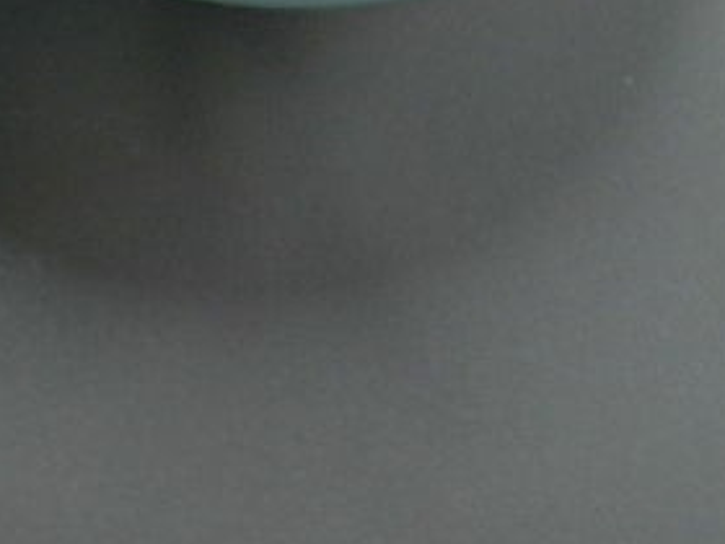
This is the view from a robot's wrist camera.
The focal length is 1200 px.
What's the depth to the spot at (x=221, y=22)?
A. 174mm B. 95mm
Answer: A
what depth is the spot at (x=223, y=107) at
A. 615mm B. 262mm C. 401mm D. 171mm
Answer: D
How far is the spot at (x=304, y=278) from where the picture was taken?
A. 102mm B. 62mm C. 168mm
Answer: C
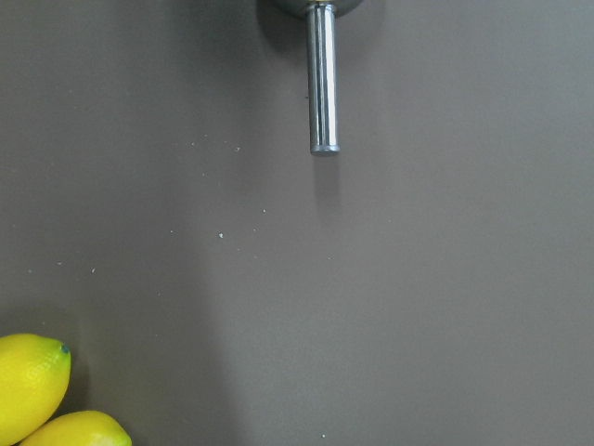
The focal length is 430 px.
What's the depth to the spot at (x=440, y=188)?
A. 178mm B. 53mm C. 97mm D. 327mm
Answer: D
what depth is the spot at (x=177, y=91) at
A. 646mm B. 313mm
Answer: B
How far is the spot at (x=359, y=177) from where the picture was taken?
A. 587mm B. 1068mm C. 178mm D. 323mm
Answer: D
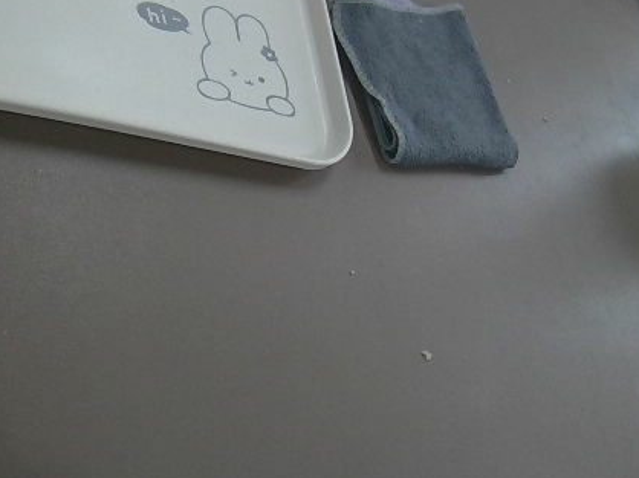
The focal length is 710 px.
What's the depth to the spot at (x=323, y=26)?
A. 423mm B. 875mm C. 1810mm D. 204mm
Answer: A
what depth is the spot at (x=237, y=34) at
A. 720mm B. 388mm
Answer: B
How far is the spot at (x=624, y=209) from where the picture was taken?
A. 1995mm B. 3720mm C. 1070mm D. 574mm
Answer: D
